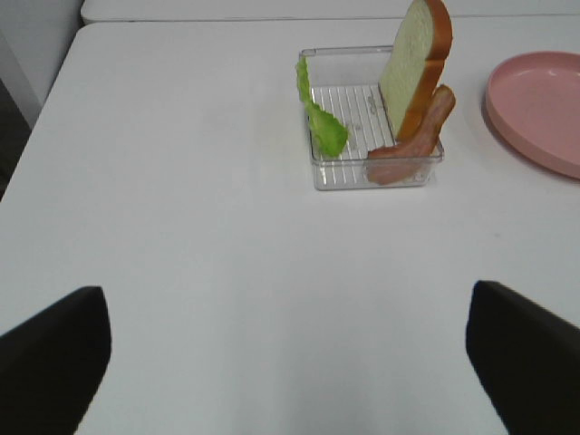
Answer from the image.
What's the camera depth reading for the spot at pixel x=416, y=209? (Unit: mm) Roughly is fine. approximately 461 millimeters
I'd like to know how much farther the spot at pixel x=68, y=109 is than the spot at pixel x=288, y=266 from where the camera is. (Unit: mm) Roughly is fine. approximately 134 millimeters
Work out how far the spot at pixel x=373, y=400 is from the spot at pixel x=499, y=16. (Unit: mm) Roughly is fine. approximately 611 millimeters
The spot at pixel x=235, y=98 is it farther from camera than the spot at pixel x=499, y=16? no
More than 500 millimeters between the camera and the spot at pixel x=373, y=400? no
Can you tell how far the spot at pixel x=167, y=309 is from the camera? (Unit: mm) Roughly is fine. approximately 391 millimeters
